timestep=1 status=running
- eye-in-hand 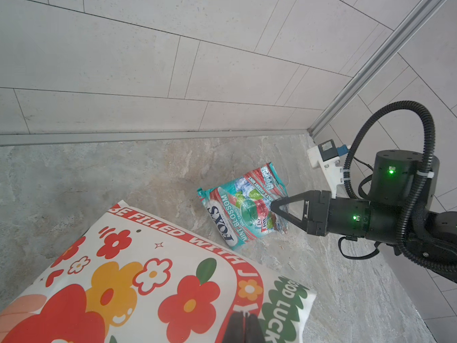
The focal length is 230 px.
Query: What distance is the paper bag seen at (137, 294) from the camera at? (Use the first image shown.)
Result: 16.8 centimetres.
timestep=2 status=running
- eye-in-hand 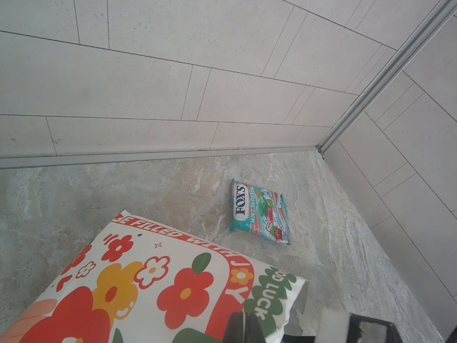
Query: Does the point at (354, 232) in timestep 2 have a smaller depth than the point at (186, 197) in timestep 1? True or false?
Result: False.
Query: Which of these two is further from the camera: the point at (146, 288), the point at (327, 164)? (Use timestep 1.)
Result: The point at (327, 164).
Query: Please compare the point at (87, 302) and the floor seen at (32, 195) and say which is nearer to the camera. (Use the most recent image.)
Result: The point at (87, 302).
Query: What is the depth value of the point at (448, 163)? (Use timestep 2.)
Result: 54.8 centimetres.
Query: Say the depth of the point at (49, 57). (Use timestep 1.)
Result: 35.2 centimetres.
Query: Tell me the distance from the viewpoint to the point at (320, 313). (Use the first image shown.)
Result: 43.7 centimetres.
